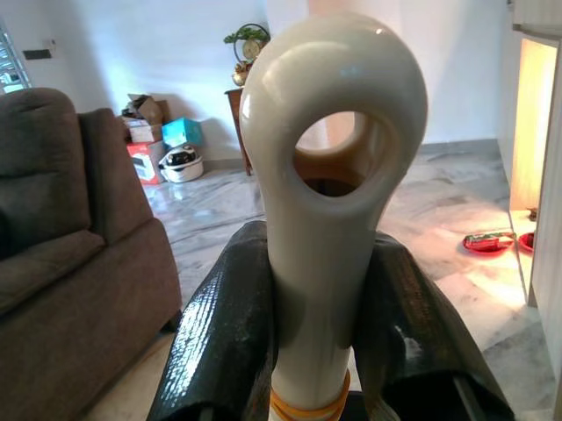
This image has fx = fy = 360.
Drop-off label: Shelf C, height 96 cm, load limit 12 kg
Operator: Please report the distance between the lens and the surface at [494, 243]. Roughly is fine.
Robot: 132 cm
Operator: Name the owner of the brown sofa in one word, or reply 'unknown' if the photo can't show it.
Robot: Unknown
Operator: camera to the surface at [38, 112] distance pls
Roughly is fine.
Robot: 88 cm
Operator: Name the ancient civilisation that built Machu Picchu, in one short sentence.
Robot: Machu Picchu was built by the Inca.
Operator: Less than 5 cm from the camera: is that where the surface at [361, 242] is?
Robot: no
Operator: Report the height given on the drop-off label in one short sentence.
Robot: The height on the label is 96 cm.
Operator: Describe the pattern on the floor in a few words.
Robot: Grey marble-like veining
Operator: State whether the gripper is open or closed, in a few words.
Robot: Closed around an object
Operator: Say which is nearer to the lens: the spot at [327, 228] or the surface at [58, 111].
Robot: the spot at [327, 228]
